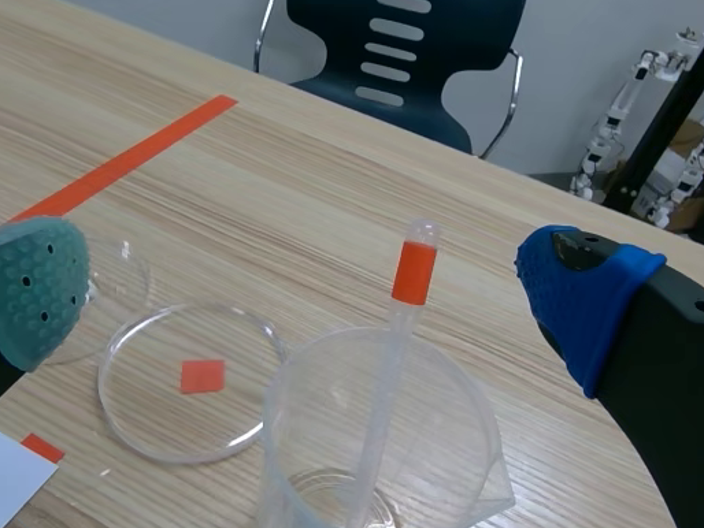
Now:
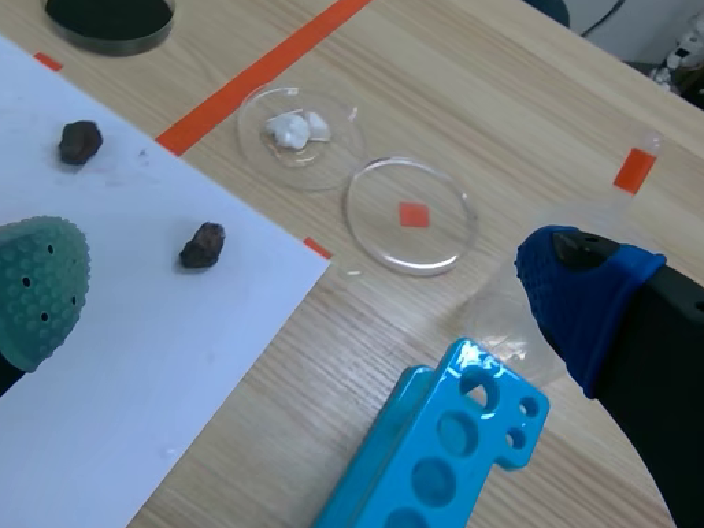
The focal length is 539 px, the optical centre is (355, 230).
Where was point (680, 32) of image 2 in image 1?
[587, 139]
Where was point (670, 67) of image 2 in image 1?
[587, 173]
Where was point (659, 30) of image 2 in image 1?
[568, 141]
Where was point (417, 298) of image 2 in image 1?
[190, 502]
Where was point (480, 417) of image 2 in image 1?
out of view
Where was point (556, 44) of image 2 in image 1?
[409, 153]
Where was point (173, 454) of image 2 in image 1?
out of view
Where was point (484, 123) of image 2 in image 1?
[315, 247]
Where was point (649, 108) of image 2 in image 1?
[523, 204]
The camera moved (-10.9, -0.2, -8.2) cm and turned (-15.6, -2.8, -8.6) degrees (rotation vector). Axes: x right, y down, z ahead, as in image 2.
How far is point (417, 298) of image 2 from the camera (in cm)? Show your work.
Match in image 1: (190, 502)
Lens distortion: small
With the camera's turn undone = (190, 502) rotated by (15.6, 2.8, 8.6) degrees = (206, 312)
Disparity in x = 206 - 417 = -211 px
Pixels from centre = 206 - 355 = -149 px
Depth = (focal length · move right - pixels from centre · move ahead) / disparity = (539 · (-10.9) - (-149) · (-8.2)) / (-211) = (-5875.1 - 1221.8) / (-211) = -7096.9 / (-211) = 33.6 cm
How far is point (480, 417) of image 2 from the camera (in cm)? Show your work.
Match in image 1: out of view, so can't triangulate
Depth ≈ 22.6 cm
